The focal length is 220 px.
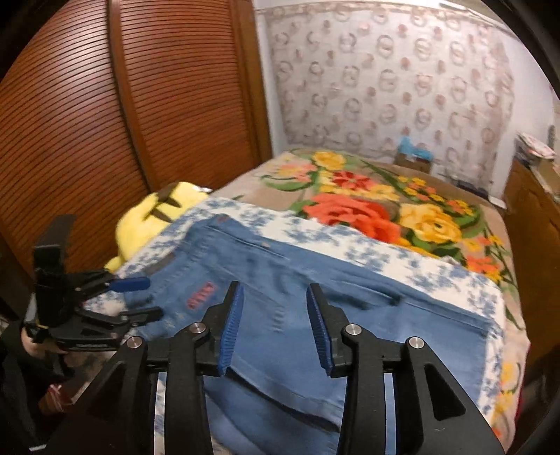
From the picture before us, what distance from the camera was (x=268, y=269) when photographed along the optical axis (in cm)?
28.8

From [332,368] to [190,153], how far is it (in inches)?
40.40

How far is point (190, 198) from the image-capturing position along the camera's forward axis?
2.196 feet

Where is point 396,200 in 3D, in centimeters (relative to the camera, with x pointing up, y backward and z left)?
(14.5, -87.4, -56.0)

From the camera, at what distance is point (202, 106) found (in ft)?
2.828

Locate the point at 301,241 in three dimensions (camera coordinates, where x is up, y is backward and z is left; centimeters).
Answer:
(-1.5, -36.1, -4.5)

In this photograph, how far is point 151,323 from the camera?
23.4 cm

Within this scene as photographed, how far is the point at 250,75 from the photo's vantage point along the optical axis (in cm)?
101.0

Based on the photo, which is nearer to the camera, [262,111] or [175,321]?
[175,321]

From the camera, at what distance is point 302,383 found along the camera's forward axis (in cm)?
17.0

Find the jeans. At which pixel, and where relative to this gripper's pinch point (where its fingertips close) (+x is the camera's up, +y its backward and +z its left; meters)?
(282, 300), offset (-0.047, -0.125, -0.009)

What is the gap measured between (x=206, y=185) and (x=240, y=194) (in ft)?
0.826

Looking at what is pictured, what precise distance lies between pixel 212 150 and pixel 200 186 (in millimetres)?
193

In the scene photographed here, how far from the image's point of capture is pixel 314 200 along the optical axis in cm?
92.5

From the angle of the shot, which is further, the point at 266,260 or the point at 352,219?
the point at 352,219

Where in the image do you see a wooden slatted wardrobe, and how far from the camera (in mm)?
(104,122), 543 mm

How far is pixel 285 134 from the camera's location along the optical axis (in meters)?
2.137

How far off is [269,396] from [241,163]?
1219mm

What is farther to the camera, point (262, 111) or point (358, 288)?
point (262, 111)
